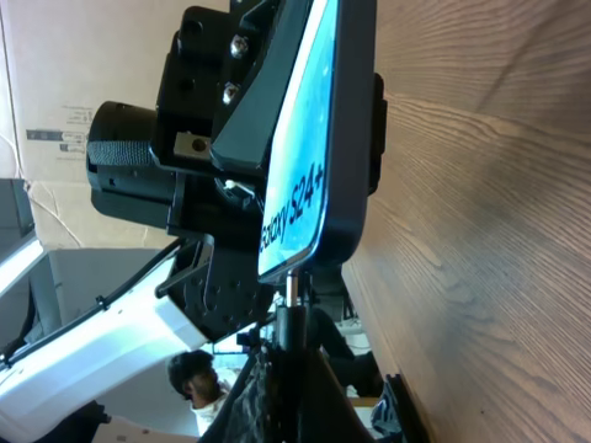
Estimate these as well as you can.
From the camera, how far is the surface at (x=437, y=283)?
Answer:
0.425 metres
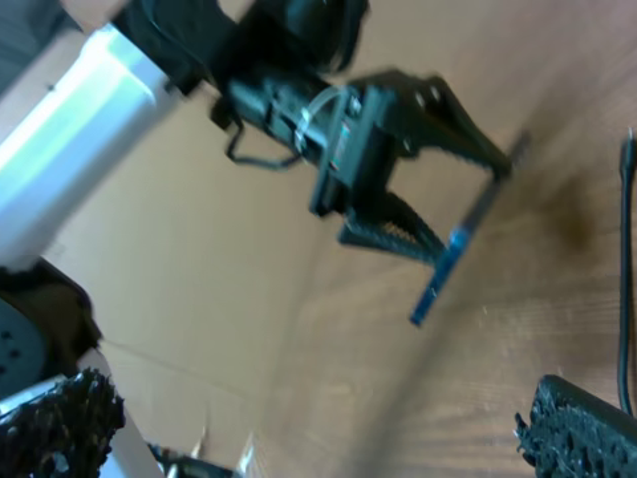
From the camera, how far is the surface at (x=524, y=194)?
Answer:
0.354 metres
